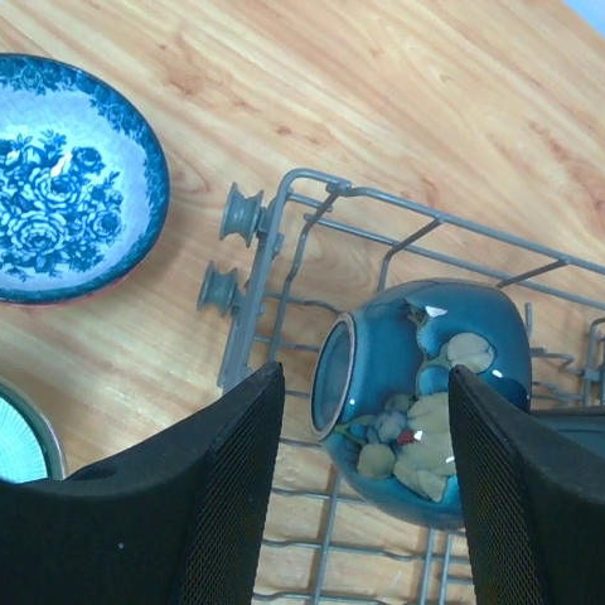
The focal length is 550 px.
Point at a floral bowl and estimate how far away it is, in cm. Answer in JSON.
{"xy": [14, 177], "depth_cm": 27.7}
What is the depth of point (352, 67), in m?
0.39
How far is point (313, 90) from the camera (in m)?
0.38
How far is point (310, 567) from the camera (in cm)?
32.6
